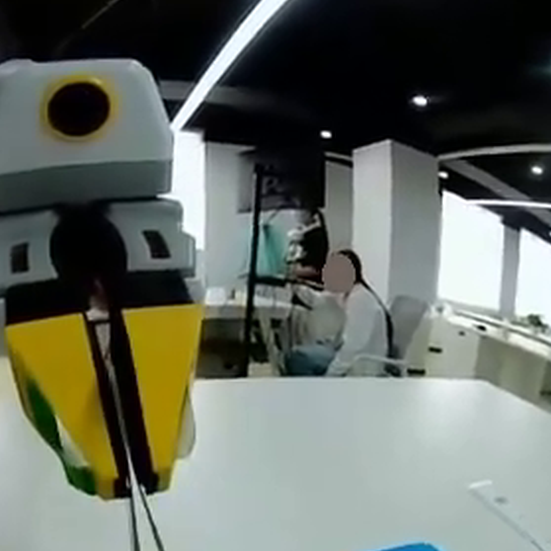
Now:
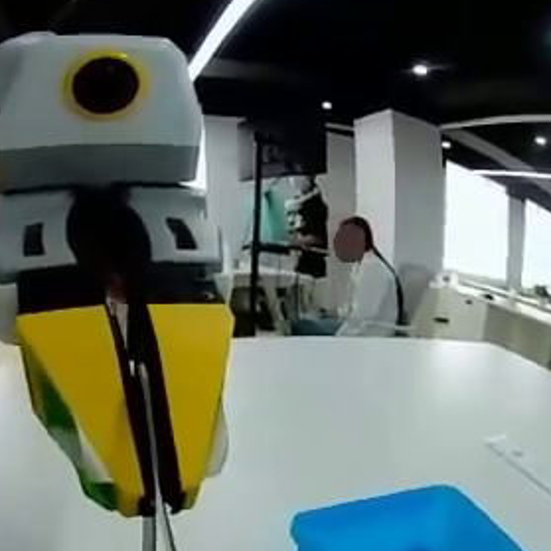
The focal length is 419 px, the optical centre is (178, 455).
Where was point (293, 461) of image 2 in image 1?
[281, 511]
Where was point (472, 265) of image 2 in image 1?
[466, 295]
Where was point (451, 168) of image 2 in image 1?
[447, 198]
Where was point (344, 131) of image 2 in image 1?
[343, 160]
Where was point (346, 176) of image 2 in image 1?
[345, 207]
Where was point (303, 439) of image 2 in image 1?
[292, 489]
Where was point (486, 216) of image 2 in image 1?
[481, 245]
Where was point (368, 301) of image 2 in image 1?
[358, 333]
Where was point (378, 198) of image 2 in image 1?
[374, 229]
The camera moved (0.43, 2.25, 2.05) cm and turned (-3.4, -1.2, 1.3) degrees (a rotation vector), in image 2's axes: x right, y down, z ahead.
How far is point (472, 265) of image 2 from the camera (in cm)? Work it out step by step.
In image 1: (466, 295)
Lens distortion: too large to triangulate
Depth by eye ≈ 384.7 cm
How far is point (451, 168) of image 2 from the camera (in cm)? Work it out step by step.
In image 1: (447, 198)
Lens distortion: too large to triangulate
Depth by eye ≈ 331.8 cm
